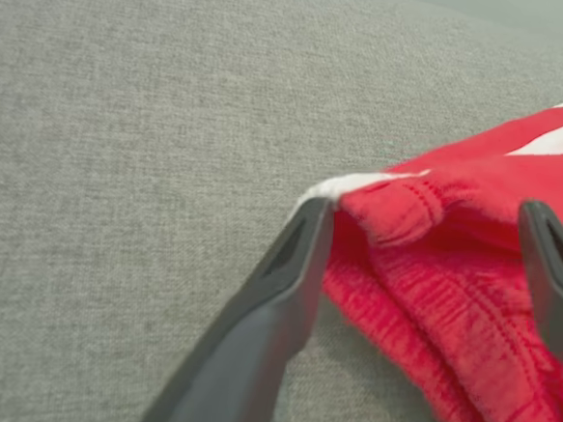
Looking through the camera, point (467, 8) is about 23.6 in away.
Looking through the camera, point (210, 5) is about 8.7 in away.
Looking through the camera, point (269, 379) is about 3.0 in away.
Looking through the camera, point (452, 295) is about 4.5 in away.
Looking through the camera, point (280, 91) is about 7.6 in away.
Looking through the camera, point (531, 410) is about 4.0 in away.
